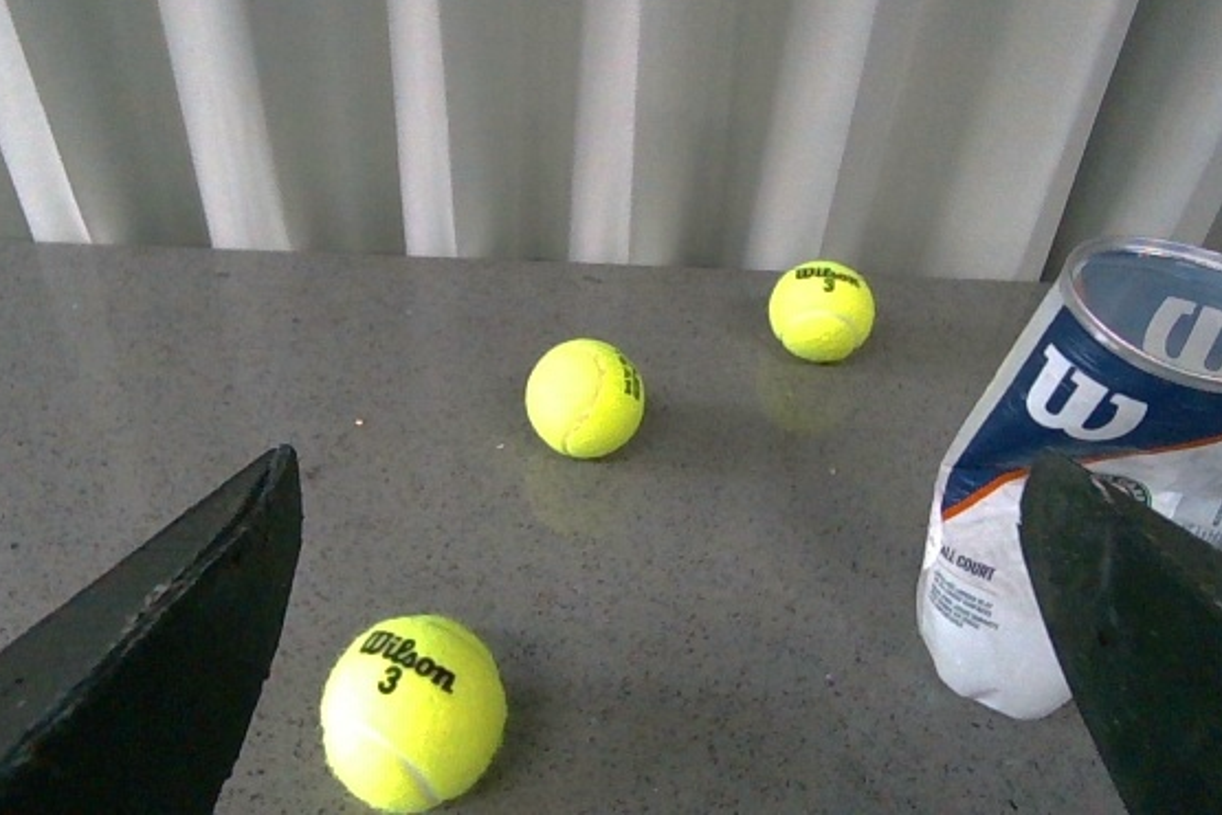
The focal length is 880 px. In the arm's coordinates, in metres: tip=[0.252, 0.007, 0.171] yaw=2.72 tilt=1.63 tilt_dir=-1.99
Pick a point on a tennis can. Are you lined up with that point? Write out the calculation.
Tennis can: pixel (1075, 400)
Where the gripper would land if lowered vertically: below the image
Error right in the image ≈ 0.159 m
Error up in the image ≈ 0.162 m
Image right, in the arm's axes = (cos(yaw), sin(yaw)) = (cos(2.72), sin(2.72)) = (-0.912, 0.409)
Image up, in the arm's axes = (-sin(yaw), cos(yaw)) = (-0.409, -0.912)
Move = error right · image right + error up · image up = 0.159 · (-0.912, 0.409) + 0.162 · (-0.409, -0.912) = (-0.211, -0.083) m
Target = tip + move = (0.252, 0.007) + (-0.211, -0.083) = (0.041, -0.076) m
Length of the move = √((-0.211)² + (-0.083)²) = 0.227 m
Lined up (within 0.02 m)? 0.227 ≥ 0.02, so no
